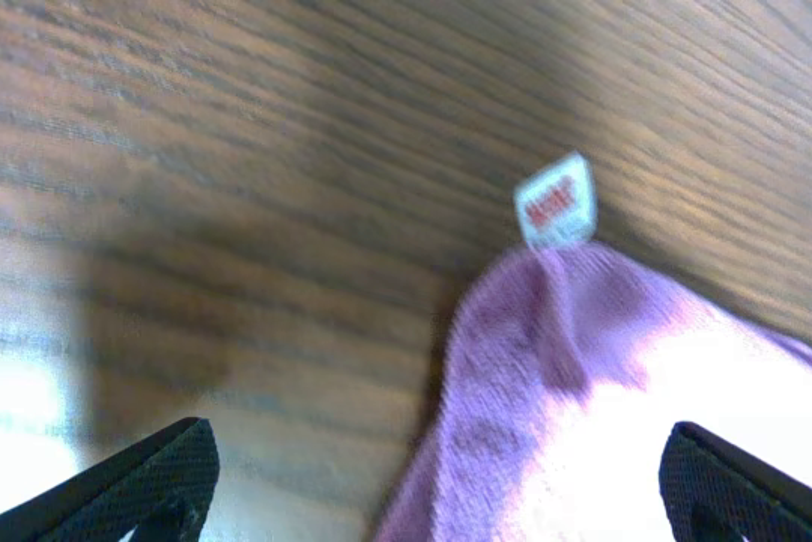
The horizontal and vertical correction to target the white tag is 4 cm to the right and 3 cm up.
Right now, the cloth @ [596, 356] is 7 cm from the gripper tips.
The white tag lies ahead of the gripper tips, along the gripper axis, by 7 cm.
